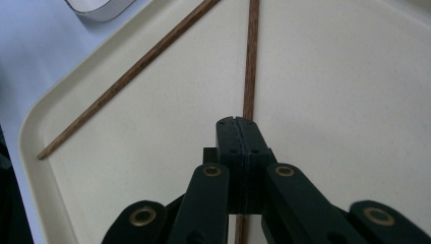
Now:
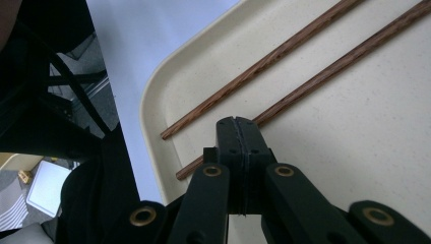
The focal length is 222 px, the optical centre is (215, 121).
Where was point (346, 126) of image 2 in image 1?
[149, 132]
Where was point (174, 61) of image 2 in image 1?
[46, 100]
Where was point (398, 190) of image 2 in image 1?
[171, 165]
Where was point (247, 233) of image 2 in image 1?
[96, 213]
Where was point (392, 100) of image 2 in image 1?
[172, 113]
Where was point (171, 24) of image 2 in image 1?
[49, 70]
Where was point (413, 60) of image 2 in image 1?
[181, 88]
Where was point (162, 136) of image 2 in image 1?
[38, 157]
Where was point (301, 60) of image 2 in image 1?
[129, 92]
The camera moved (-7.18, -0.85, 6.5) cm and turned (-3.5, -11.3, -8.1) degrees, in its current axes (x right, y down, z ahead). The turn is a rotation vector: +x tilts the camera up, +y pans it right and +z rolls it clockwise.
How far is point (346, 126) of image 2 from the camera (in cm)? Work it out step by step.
Match in image 1: (149, 132)
Lens distortion: small
Without the rotation = (149, 132) rotated by (3.5, 11.3, 8.1) degrees = (195, 112)
Shift in x = 195 - 346 = -151 px
Pixels from centre = 195 - 215 = -20 px
Depth = (focal length * move right - pixels from centre * move ahead) / shift = (222 * (-7.18) - (-20) * 6.5) / (-151) = (-1593.96 - (-130)) / (-151) = -1463.96 / (-151) = 9.7 cm
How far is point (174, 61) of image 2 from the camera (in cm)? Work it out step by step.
Match in image 1: (46, 100)
Lens distortion: small
Without the rotation = (46, 100) rotated by (3.5, 11.3, 8.1) degrees = (110, 71)
Shift in x = 110 - 174 = -64 px
Pixels from centre = 110 - 215 = -105 px
Depth = (focal length * move right - pixels from centre * move ahead) / shift = (222 * (-7.18) - (-105) * 6.5) / (-64) = (-1593.96 - (-682.5)) / (-64) = -911.46 / (-64) = 14.2 cm
